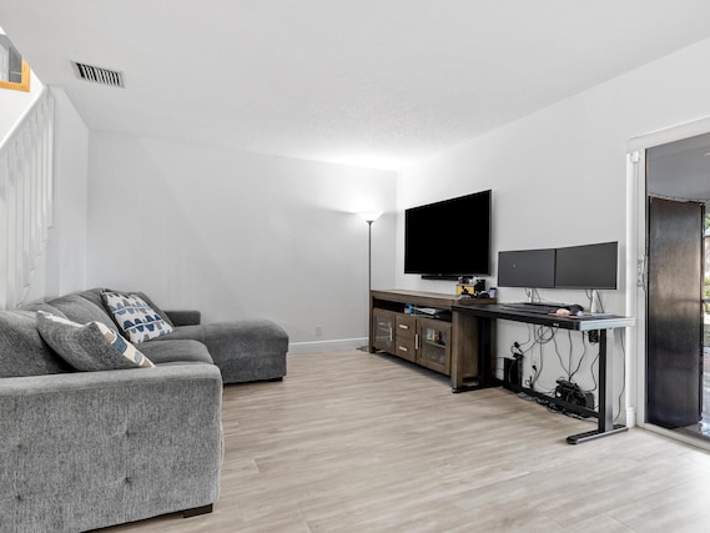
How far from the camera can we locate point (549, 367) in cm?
312

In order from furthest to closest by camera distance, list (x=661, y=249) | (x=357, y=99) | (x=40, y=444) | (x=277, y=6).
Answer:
(x=357, y=99) → (x=661, y=249) → (x=277, y=6) → (x=40, y=444)

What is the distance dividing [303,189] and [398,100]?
6.32 ft

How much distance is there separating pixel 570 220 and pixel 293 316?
3.01m

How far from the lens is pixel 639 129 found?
2.54 m

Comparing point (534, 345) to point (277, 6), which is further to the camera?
point (534, 345)

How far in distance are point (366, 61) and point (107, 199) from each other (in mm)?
2943

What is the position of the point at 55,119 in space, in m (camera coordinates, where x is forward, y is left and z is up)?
(2.99, 2.24, 1.10)

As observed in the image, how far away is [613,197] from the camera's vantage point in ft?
8.78

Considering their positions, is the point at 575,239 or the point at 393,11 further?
the point at 575,239

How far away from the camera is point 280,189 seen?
4.63 metres

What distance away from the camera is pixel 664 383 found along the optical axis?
2.62 m

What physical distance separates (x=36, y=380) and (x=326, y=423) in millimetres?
1595

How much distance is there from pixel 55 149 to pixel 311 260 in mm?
2593

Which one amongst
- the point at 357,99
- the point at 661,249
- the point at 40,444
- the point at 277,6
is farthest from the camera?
the point at 357,99

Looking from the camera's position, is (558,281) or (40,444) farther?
(558,281)

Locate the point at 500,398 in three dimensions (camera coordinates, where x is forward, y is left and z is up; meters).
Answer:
(3.11, -1.14, -1.03)

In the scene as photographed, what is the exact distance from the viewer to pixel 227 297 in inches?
172

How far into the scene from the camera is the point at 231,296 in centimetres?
439

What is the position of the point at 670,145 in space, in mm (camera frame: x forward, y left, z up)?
(2464, -1958, 750)

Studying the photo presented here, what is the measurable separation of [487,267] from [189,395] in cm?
287

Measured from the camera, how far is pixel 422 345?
3.83 metres

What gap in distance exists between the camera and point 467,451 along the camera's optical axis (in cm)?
218
